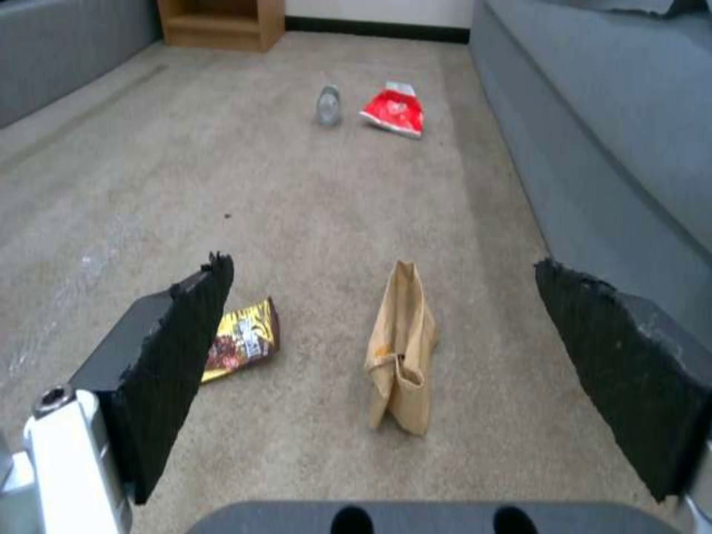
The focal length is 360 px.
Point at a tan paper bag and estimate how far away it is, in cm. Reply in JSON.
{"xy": [404, 338], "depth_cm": 45.0}
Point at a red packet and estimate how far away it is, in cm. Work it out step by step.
Pixel: (394, 110)
Edge pixels: (374, 98), (423, 116)
Size in pixels = √((423 - 374)² + (116 - 98)²) = 52 px
True size ≈ 14.0 cm
Depth = focal length × true size / size in pixels = 360 × 14.0 / 52 = 96.9 cm
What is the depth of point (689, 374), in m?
0.07
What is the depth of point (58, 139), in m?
0.85
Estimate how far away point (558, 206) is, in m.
0.60
